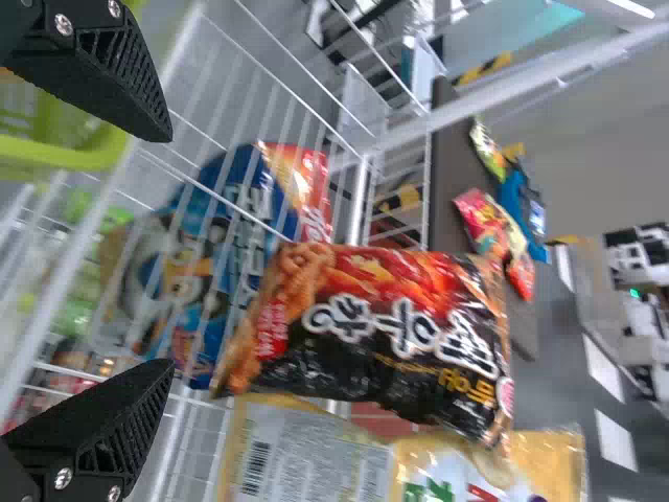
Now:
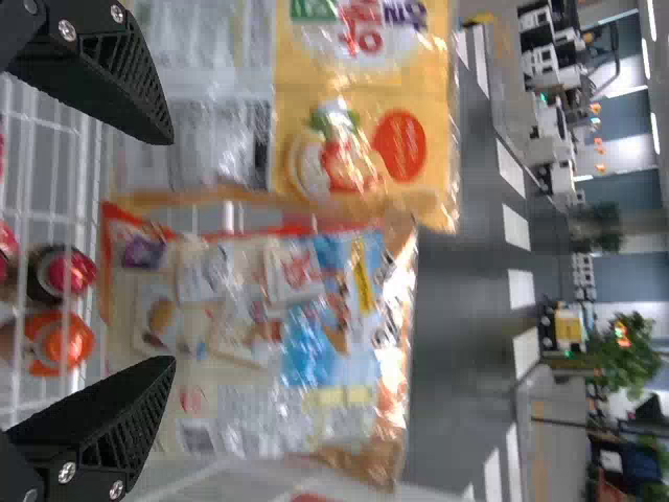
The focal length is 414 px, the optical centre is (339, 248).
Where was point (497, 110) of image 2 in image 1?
[582, 304]
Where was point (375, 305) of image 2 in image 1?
out of view
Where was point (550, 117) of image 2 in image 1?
[644, 315]
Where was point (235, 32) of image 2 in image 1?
out of view
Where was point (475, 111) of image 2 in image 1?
[558, 303]
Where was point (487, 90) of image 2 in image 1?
[571, 283]
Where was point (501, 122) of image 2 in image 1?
[588, 317]
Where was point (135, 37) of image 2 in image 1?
on the gripper
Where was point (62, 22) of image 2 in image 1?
on the gripper
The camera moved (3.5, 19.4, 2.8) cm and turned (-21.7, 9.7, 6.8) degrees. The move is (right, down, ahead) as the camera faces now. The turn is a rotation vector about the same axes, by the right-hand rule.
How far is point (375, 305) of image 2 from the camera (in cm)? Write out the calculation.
In image 1: out of view, so can't triangulate
Depth by eye ~ 22.8 cm
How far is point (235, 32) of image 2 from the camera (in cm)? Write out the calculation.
In image 1: out of view, so can't triangulate
Depth by eye ~ 25.6 cm
